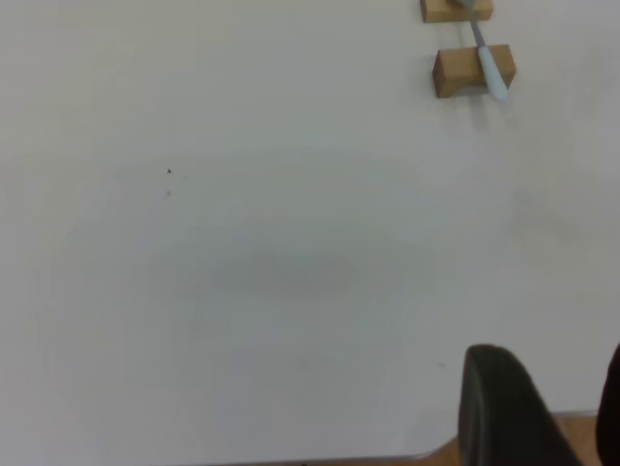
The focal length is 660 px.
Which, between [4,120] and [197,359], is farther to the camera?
[4,120]

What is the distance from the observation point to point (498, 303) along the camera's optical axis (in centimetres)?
49.3

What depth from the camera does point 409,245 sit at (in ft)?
1.687

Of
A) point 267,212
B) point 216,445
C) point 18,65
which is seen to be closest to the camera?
point 216,445

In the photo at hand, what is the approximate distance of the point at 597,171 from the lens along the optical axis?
541 millimetres

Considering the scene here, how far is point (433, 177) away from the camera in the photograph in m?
0.541

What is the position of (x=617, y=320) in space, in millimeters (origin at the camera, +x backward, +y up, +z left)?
(-487, -64, -224)

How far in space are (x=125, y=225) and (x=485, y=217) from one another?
284 mm

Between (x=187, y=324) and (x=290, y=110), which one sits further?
(x=290, y=110)

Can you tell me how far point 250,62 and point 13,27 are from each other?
22.1cm

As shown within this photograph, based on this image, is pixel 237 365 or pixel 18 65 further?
pixel 18 65

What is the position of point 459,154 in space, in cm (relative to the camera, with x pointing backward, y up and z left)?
(-55.0, 6.5, -12.4)

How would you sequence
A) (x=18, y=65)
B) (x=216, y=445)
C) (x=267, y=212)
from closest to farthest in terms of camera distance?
(x=216, y=445) → (x=267, y=212) → (x=18, y=65)

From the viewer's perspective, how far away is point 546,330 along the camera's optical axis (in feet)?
1.589

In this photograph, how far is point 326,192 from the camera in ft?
1.756

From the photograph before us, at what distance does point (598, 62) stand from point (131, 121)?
410 millimetres

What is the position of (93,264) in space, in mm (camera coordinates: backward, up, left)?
(-509, -24, 166)

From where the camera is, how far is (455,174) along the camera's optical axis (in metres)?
0.541

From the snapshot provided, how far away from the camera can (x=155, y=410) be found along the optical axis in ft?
1.513

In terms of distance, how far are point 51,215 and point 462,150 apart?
1.105 ft

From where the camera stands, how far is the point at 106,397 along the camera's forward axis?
46.5 cm

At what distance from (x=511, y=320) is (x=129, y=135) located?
0.342 metres

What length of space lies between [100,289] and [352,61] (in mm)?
292
